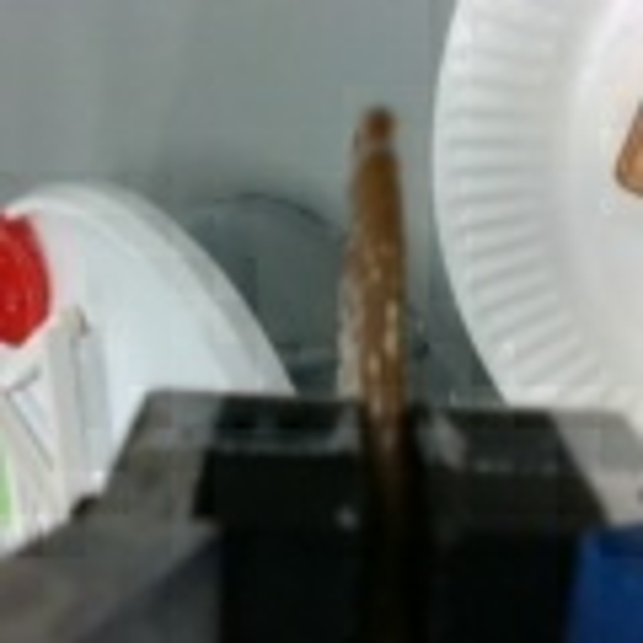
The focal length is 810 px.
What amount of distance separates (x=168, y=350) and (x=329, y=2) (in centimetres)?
14.3

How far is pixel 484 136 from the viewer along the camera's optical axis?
0.252 metres

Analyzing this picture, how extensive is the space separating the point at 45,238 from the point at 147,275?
0.248ft

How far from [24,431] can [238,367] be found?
158 millimetres

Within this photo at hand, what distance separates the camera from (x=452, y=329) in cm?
29.6

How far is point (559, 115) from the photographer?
0.244 metres

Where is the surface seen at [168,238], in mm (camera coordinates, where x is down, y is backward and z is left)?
(-35, -259, 57)

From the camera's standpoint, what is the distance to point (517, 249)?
255 mm

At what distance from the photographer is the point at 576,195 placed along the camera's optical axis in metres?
0.246

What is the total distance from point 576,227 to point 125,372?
16.5cm

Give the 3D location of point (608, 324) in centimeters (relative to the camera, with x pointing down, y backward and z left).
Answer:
(-0.7, -24.5, -7.8)

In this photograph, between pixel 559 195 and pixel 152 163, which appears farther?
pixel 152 163

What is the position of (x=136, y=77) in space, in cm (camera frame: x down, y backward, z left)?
(-13.1, -39.8, 10.2)

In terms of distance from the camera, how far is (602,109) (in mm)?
238

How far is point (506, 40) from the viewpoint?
240 millimetres

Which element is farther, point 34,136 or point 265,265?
point 34,136

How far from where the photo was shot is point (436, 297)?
11.76 inches

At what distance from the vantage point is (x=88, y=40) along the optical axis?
42.0cm

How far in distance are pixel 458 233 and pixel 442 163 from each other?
2.3 cm

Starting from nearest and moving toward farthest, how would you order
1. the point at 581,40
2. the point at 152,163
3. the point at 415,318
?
the point at 581,40, the point at 415,318, the point at 152,163

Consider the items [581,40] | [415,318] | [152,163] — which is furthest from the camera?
[152,163]

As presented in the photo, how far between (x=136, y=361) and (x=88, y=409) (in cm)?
3.9
